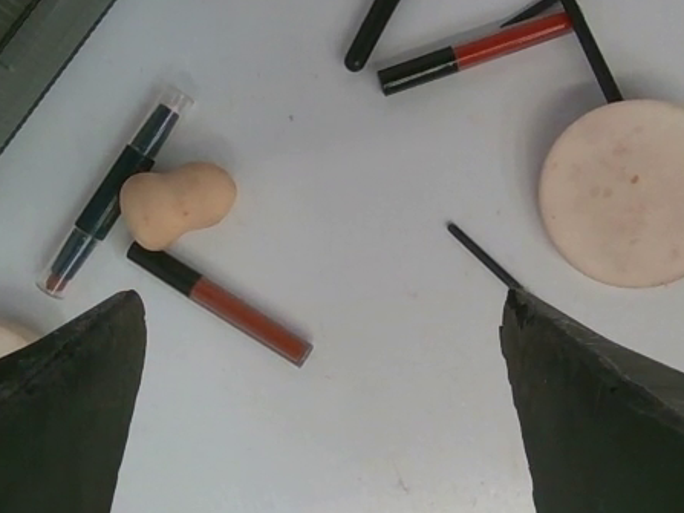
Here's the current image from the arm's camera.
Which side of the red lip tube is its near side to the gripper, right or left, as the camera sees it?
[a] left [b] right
[b]
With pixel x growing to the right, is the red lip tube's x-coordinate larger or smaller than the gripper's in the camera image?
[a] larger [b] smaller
[b]
